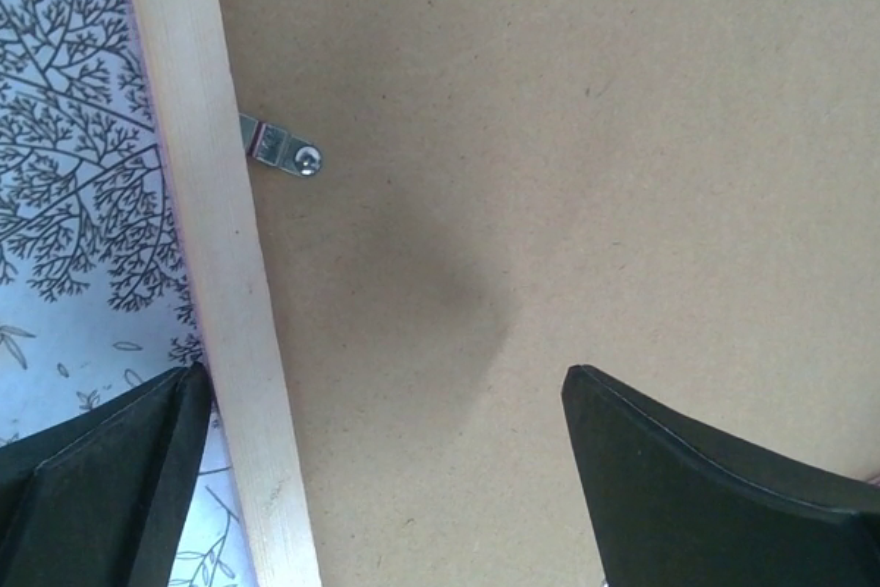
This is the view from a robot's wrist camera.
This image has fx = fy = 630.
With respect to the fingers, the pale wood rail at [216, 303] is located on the left.
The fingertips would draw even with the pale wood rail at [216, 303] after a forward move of 0.3 in.
